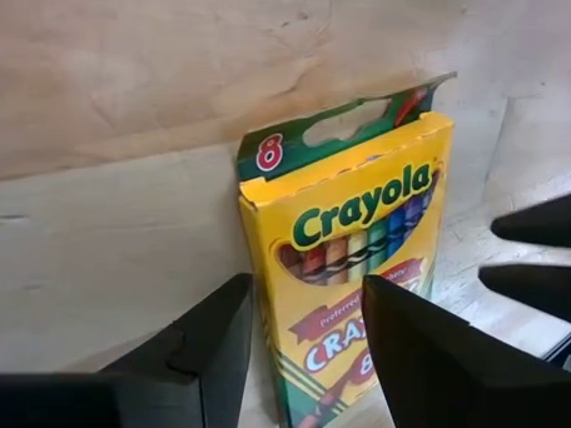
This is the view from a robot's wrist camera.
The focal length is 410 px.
As the crow flies, pixel (x=284, y=209) to the yellow-and-green Crayola crayon box near (x=353, y=240) is 28 mm.
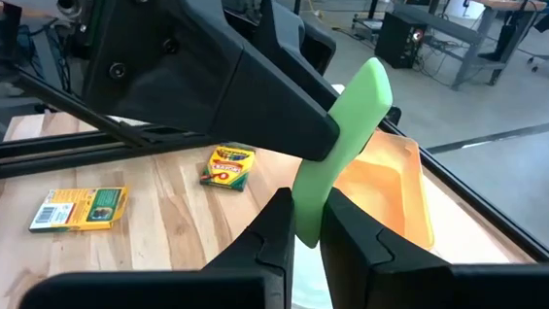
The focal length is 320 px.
As the crow flies, pixel (x=72, y=6) to the crayon box near (x=229, y=166) is 453 mm.
